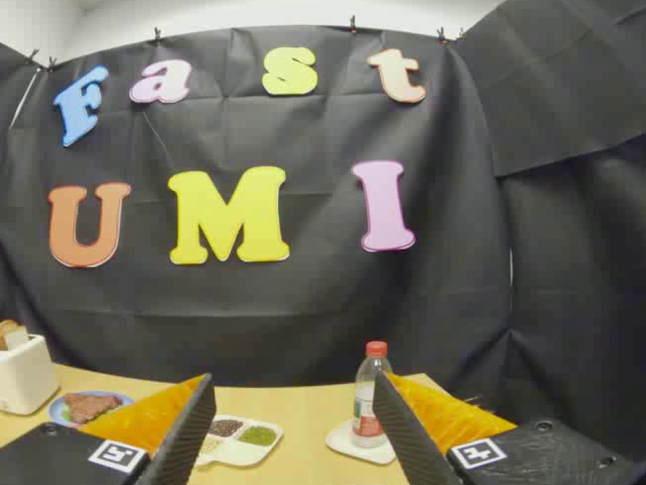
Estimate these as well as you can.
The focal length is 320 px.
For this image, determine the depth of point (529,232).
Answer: Approximately 828 millimetres.
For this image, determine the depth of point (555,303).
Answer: Approximately 711 millimetres.
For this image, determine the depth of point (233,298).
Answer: Approximately 867 millimetres.
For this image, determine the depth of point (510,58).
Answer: Approximately 772 millimetres.
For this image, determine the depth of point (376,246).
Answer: Approximately 952 millimetres.
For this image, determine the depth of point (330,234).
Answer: Approximately 941 millimetres.
